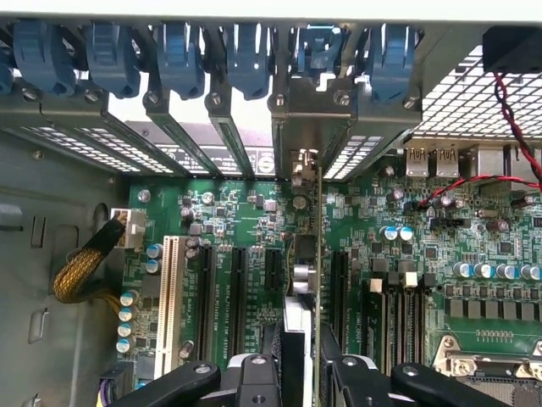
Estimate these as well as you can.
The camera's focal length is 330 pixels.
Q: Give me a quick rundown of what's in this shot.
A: It's a view into a metal computer case with a green circuit board full of slots, capacitors and connectors. A row of blue plastic clips runs along the top, and a black gripper reaches in from the bottom around a thin upright card. A thick braided cable is on the left and thin red and black wires are on the right.
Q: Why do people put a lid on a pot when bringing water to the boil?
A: The lid traps heat and steam, so the water boils faster.
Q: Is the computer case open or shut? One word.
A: Open
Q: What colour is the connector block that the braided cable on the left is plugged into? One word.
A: White
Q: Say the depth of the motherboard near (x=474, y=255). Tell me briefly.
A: 206 millimetres.
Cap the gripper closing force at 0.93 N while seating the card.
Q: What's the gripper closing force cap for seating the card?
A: 0.93 N
